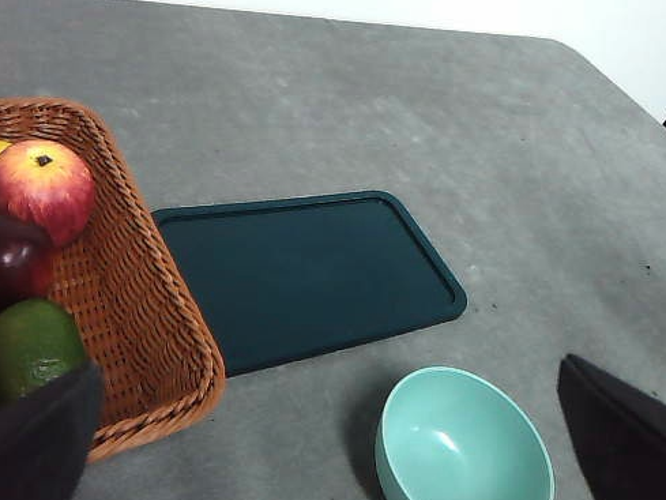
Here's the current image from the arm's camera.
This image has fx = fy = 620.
(1) Can you measure the avocado at [32, 348] to the dark green tray at [304, 273]?
Solution: My estimate is 242 millimetres.
(2) Depth reading at the teal bowl at [465, 457]?
Solution: About 453 millimetres.
(3) Would you say the avocado at [32, 348] or the dark green tray at [304, 273] is farther from the camera?
Solution: The dark green tray is more distant.
(4) the depth at the brown wicker basket at [146, 293]?
Solution: Roughly 413 millimetres.
(5) Say the depth of the red peach-like fruit at [40, 187].
Solution: Approximately 405 millimetres.
(6) Point [362, 311] is how far from the camera?
Solution: 529 millimetres, roughly.
(7) Does the gap between the lens and point [290, 435] exceed 900 millimetres?
Solution: no
